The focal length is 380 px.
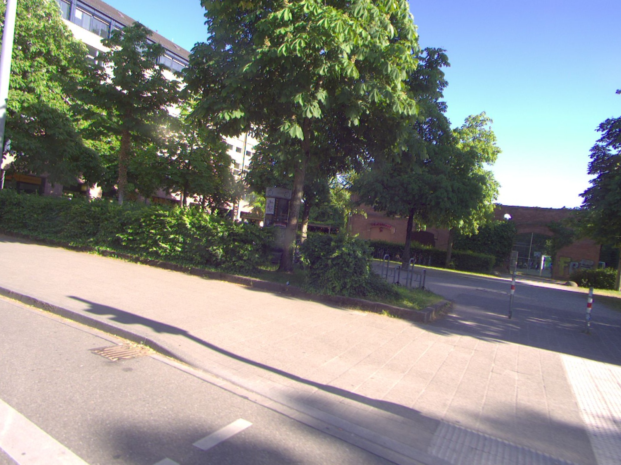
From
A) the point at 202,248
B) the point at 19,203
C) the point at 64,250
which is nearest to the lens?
the point at 202,248

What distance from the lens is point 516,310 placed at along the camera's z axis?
940 cm

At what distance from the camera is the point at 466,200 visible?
17.7m

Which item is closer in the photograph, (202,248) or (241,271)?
(241,271)

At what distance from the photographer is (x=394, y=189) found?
61.3 feet

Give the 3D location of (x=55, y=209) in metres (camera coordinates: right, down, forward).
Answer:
(-8.78, -0.75, 13.73)

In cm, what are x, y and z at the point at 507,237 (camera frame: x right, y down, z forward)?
(1857, 48, 3515)

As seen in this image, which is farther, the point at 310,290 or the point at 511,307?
the point at 511,307

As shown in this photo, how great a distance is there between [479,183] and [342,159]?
7.86m

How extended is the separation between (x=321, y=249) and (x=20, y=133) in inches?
617

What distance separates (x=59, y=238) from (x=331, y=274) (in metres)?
10.2

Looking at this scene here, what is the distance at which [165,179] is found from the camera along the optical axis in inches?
1101

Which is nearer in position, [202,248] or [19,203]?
[202,248]

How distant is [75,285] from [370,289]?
19.0 ft

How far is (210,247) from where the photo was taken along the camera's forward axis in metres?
10.3

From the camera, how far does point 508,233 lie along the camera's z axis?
1379 inches

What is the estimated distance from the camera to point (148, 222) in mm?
11353

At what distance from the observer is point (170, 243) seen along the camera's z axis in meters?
10.7

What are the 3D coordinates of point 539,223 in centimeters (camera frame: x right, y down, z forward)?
(2105, -82, 3418)

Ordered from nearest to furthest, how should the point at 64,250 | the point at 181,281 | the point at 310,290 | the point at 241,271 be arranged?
the point at 310,290
the point at 181,281
the point at 241,271
the point at 64,250

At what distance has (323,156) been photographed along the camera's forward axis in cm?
1381

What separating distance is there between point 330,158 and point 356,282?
6.53m

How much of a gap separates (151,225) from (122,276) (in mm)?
2812
